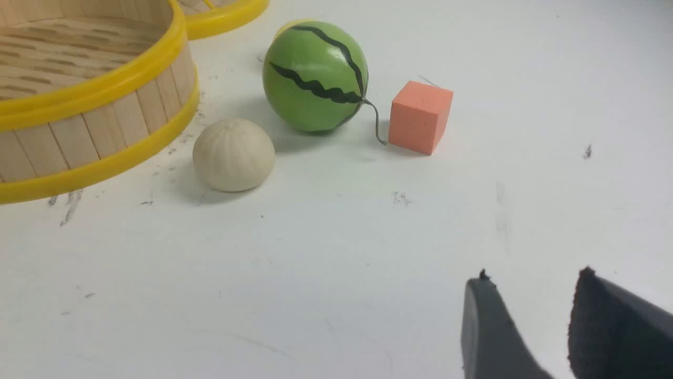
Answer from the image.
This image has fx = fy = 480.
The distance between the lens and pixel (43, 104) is 10.7 inches.
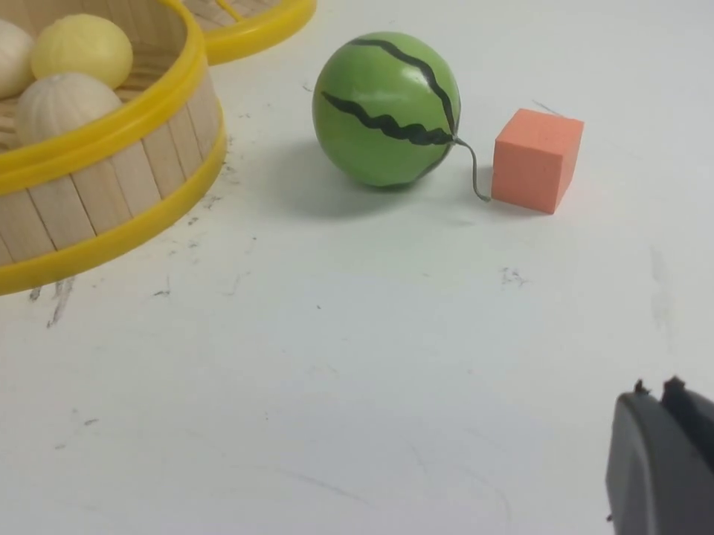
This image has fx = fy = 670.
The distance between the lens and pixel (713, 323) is 10.9 inches.
